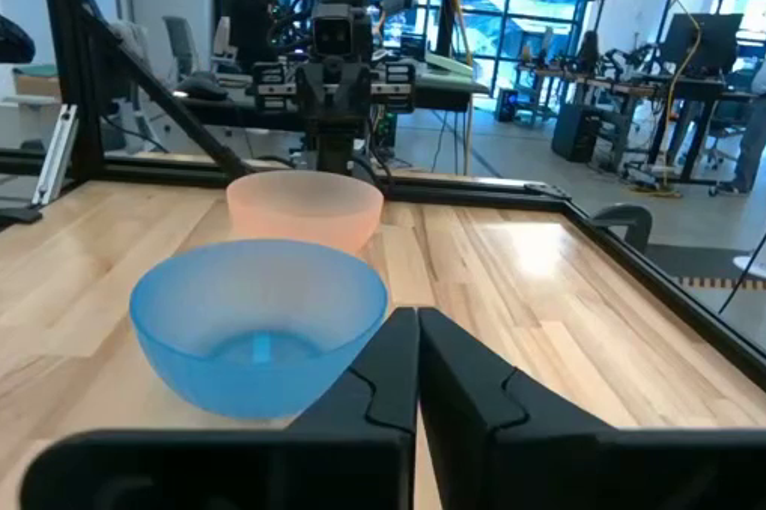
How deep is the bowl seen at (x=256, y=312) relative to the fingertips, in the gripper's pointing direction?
0.243 m

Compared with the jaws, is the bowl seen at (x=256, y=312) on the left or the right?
left

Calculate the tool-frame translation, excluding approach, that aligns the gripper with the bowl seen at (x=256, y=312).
left 0.106 m, then down 0.130 m

